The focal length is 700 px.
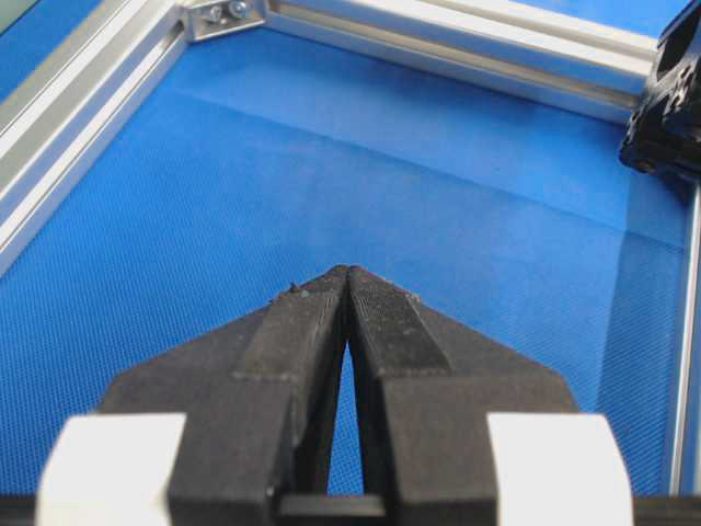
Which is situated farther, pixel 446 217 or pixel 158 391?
pixel 446 217

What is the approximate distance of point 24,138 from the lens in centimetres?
24.4

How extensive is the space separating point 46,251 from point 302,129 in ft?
0.358

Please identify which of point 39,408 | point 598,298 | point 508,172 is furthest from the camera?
point 508,172

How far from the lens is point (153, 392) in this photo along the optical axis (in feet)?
0.238

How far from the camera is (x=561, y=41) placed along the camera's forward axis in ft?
0.908

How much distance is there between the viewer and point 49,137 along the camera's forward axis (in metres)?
0.246

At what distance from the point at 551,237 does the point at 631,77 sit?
73mm

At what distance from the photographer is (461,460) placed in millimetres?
63

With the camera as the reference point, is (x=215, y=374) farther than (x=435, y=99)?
No

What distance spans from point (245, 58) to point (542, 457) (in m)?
0.275

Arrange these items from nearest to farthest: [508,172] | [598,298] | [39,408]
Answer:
1. [39,408]
2. [598,298]
3. [508,172]

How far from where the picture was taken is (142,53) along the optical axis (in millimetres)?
284

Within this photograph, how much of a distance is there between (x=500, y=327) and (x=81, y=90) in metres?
0.175

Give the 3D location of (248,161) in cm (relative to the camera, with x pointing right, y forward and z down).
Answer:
(-3.5, 27.3, -3.8)

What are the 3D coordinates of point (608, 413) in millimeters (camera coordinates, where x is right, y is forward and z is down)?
(85, 218, 49)

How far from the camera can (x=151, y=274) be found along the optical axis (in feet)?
0.787

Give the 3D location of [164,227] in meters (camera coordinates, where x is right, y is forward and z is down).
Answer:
(-0.063, 0.252, -0.011)

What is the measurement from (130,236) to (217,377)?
18.5 centimetres

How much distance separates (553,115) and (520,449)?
0.257 m

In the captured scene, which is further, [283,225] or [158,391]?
[283,225]

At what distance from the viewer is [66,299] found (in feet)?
0.762

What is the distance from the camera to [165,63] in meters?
0.298
